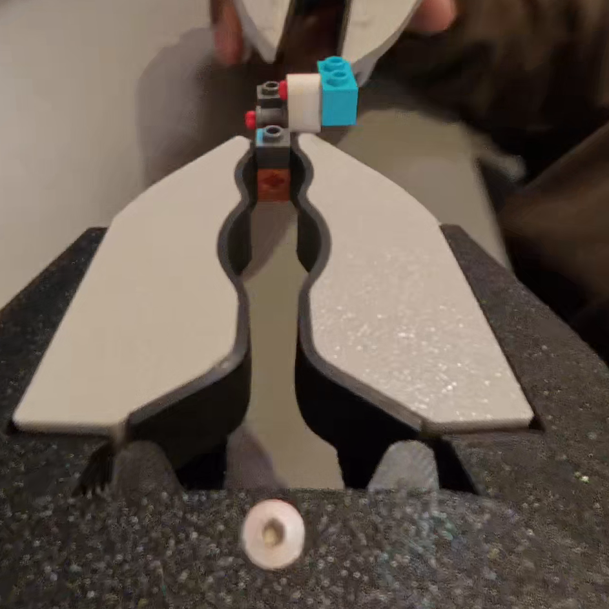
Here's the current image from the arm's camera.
(1) Estimate how far from the lens the point at (299,399) is. A rough figure will do.
Solution: 0.08 metres, roughly.
(2) Identify the one closer to the camera: the cyan brick at (336,100) or the point at (498,283).
Solution: That's the point at (498,283).
(3) how far the point at (197,6) from the cyan brick at (336,100)
A rough figure will do.
Solution: Close to 0.21 metres.
(4) Which sits further from the lens, the point at (60,150) or the point at (197,6)?
Solution: My answer is the point at (197,6).
(5) Find out if the point at (284,438) is farther than 0.11 metres from the camera
Solution: yes
(6) How far does the camera sit from the point at (134,376)? A rough figure will do.
Solution: Roughly 0.07 metres.
(7) Check whether the distance from the camera to the point at (345,556) exceeds 0.04 metres.
Solution: yes
